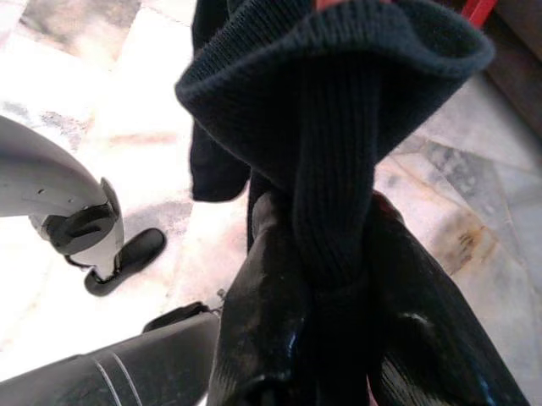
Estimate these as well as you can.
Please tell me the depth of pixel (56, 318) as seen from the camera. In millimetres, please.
658 mm
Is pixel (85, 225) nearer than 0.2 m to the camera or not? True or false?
False
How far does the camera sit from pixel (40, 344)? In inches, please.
25.4 in
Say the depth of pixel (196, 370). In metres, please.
0.267 m
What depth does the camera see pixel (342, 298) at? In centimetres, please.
6.1 cm
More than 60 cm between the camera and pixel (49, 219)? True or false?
False
